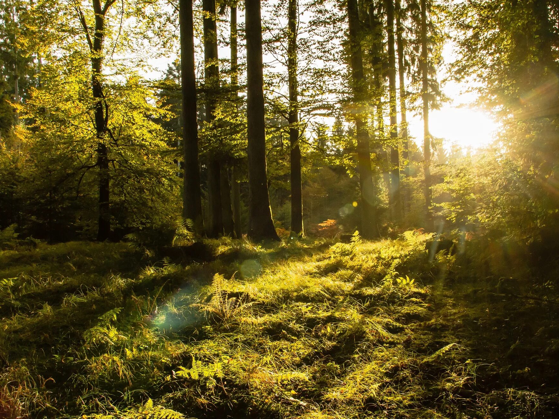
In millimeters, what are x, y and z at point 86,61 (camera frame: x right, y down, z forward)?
(-6194, -4769, 11154)

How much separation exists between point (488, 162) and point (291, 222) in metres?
9.68

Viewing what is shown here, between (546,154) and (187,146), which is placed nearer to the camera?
(546,154)

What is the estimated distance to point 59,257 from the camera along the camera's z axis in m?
6.67

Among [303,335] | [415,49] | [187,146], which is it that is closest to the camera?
[303,335]

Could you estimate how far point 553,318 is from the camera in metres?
3.20

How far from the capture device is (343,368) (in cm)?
284

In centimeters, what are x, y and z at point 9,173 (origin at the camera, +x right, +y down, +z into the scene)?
(-1052, -140, 1350)

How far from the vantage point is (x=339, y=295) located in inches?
177

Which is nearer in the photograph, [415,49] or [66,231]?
[66,231]

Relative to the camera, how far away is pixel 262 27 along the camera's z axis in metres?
12.0

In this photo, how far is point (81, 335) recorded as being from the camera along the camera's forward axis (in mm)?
3317

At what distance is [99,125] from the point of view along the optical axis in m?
11.8

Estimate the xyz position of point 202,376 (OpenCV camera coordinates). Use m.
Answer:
(-0.59, 1.28, 2.66)

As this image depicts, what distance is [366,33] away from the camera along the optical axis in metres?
11.6

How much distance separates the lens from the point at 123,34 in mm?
12290

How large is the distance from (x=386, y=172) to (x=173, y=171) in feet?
51.2

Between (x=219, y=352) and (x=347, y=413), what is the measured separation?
125 cm

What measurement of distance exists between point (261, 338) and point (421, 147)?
24453 mm

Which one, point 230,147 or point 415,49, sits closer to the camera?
point 230,147

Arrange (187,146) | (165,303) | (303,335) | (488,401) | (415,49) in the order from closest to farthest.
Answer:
(488,401), (303,335), (165,303), (187,146), (415,49)

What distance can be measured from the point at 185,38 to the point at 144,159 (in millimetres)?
4497

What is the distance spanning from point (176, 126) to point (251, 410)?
35.8 m
